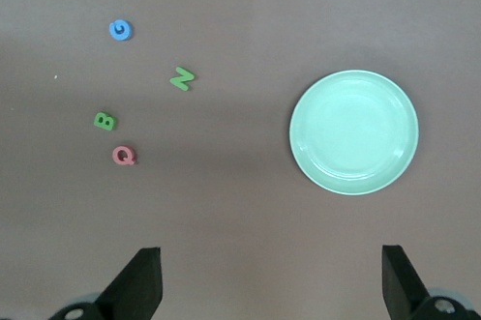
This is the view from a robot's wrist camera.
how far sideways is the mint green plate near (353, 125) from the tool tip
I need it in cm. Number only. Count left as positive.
-10.6

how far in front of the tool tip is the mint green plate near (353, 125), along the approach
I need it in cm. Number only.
43.6

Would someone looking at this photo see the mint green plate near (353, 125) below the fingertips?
no

